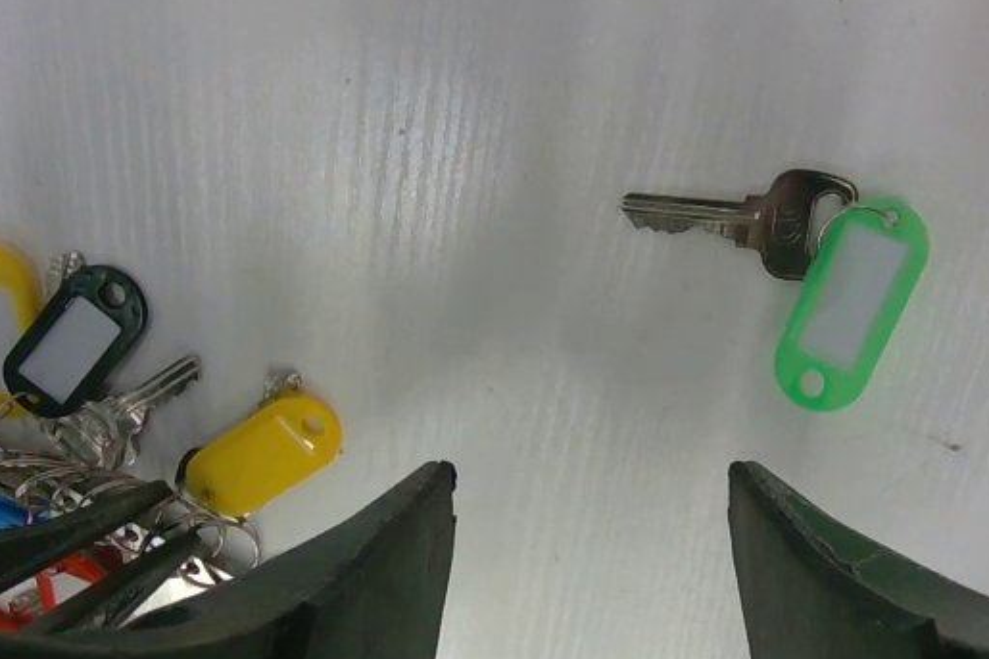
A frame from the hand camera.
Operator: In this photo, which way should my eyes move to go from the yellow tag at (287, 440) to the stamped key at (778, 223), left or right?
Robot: right
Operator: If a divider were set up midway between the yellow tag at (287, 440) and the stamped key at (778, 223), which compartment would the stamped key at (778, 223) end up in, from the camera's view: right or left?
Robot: right
